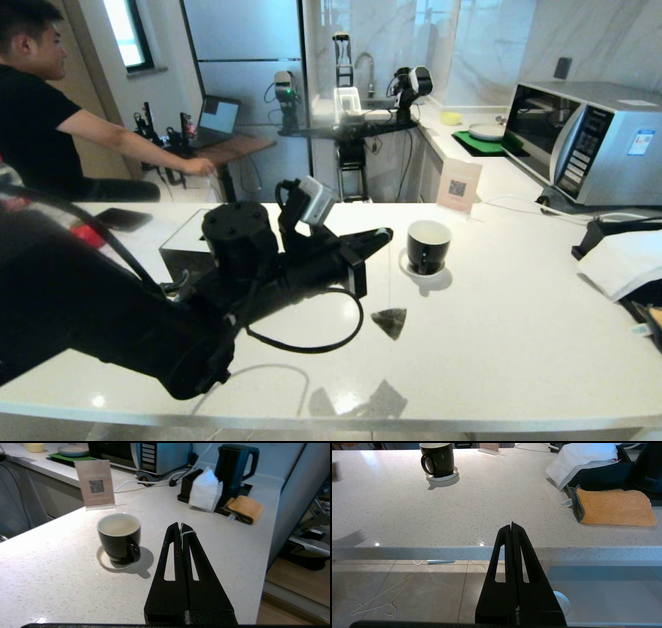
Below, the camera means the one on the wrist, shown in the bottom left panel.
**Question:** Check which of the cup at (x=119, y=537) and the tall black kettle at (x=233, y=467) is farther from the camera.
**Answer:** the tall black kettle

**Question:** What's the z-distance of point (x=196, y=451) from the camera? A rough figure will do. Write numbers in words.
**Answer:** ninety-seven centimetres

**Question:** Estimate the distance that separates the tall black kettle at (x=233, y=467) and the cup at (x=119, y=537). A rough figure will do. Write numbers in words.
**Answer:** fifty-nine centimetres

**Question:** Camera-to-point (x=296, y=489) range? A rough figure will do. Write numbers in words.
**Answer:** eighty-three centimetres

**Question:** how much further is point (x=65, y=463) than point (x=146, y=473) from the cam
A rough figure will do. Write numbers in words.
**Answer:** fourteen centimetres

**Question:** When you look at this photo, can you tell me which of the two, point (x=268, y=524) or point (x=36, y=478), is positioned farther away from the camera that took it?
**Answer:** point (x=36, y=478)

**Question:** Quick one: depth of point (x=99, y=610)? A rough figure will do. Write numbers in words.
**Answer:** thirty centimetres

